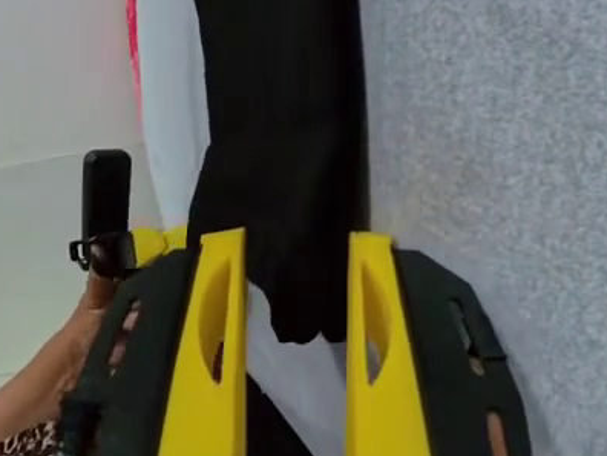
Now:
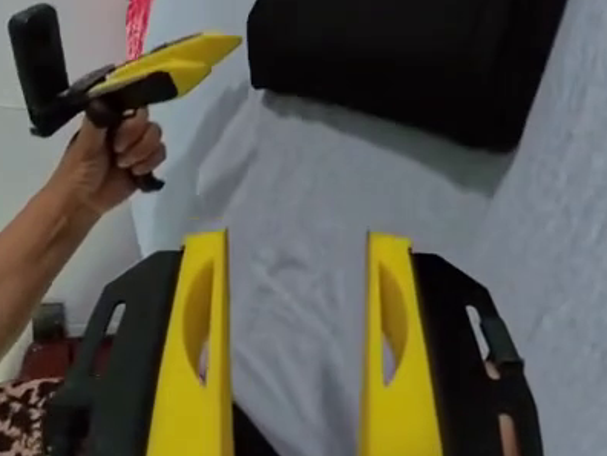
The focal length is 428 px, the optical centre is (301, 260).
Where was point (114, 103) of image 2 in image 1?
moved
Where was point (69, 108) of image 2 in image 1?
moved
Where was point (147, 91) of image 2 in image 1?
moved
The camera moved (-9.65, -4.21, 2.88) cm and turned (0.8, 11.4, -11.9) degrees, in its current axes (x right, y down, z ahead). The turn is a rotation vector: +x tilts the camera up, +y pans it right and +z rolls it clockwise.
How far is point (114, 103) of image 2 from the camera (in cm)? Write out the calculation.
In image 1: it moved, so can't triangulate
Estimated depth ≈ 29.0 cm
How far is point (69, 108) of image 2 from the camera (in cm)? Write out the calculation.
In image 1: it moved, so can't triangulate
Estimated depth ≈ 29.2 cm
